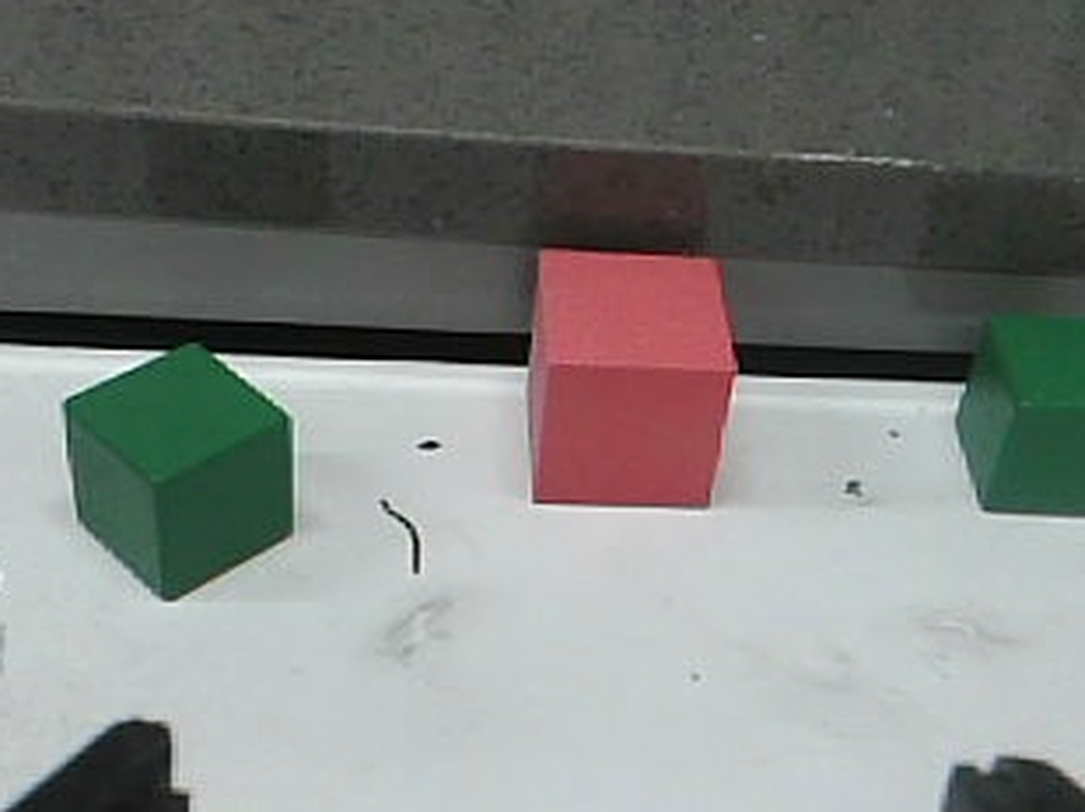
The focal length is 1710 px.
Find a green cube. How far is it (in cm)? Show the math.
Pixel: (183, 456)
Edges: (83, 517), (286, 415)
Size in the image = sqrt((286 - 83)^2 + (517 - 415)^2) = 227 px
Actual size ≈ 7.1 cm
Distance from the camera = focal length * actual size / size in the image = 1710 * 7.1 / 227 = 53.5 cm
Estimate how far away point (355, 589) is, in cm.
52.8
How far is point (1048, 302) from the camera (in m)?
0.61
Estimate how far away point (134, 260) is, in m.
0.58
